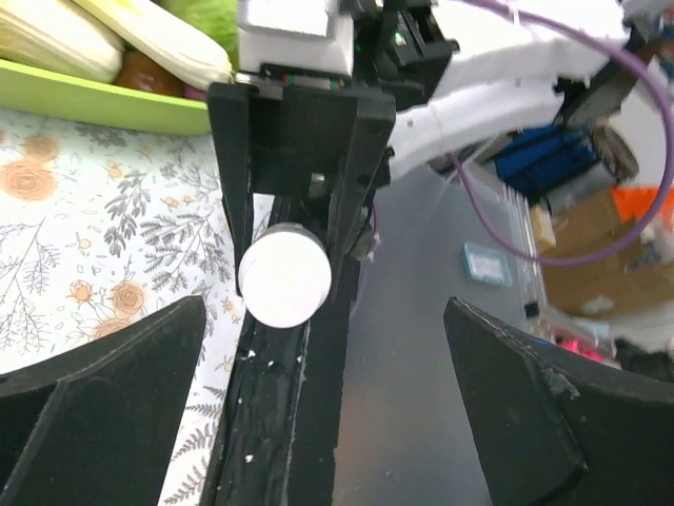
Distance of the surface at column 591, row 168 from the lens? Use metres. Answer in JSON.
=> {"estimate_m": 2.303}
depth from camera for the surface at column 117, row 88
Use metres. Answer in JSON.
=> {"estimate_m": 0.376}
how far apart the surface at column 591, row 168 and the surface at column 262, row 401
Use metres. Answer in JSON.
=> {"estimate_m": 2.524}
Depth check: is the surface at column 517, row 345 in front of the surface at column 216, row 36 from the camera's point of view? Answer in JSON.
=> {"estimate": true}
